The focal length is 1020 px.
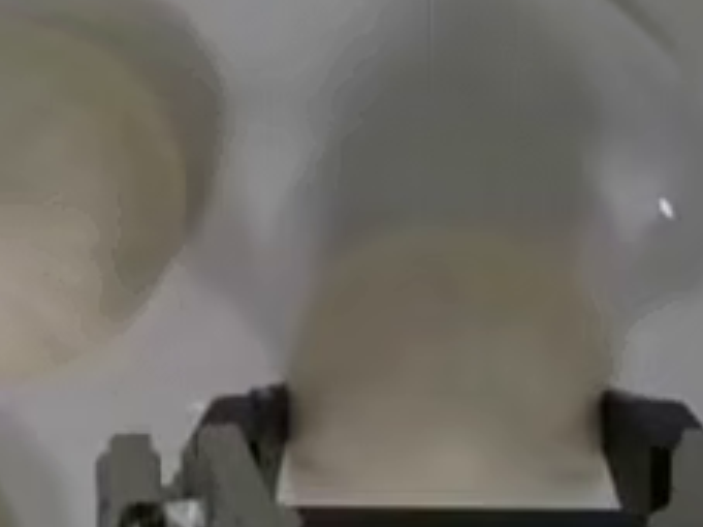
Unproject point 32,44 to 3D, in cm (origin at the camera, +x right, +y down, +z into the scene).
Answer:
(-7.2, -5.0, 22.9)

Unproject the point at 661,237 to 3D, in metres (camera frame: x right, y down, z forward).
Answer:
(0.077, -0.007, 0.248)

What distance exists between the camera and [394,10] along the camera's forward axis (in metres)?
0.237

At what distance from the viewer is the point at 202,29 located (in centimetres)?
23.9

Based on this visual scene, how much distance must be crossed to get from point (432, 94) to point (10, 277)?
105mm

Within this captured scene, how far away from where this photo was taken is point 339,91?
0.801 feet

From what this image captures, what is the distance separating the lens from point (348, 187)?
24.9 cm

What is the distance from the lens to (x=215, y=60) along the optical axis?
0.242 meters

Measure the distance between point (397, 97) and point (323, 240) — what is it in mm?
39

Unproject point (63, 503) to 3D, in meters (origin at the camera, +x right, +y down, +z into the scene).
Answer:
(-0.070, 0.058, 0.255)

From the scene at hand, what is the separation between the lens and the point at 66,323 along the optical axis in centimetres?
23.0

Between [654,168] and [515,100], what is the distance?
38mm

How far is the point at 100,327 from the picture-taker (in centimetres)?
23.3

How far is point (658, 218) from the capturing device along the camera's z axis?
0.809 feet

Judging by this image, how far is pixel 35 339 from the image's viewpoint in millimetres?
230
